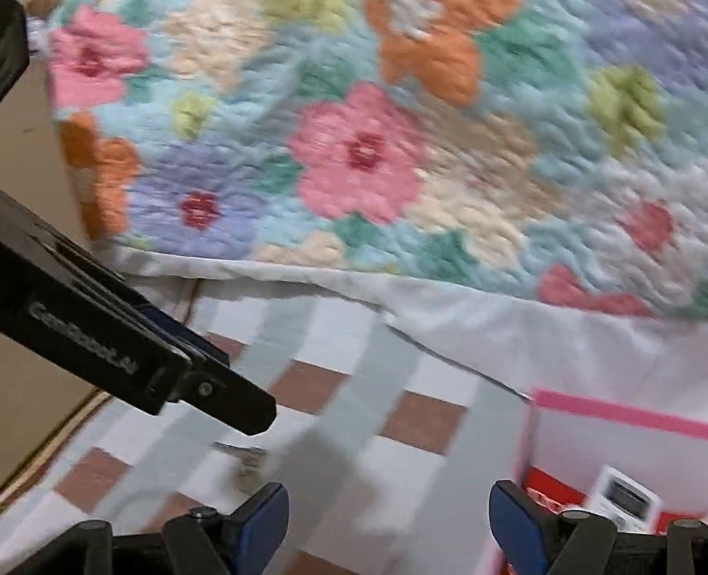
The point at column 211, row 563 has a depth from the camera of 7.0 cm.
The camera's distance to the point at column 464, row 264 comes out to 48.2 cm.
The point at column 445, row 257 and the point at column 113, row 363 sit about 40.3 cm from each other.
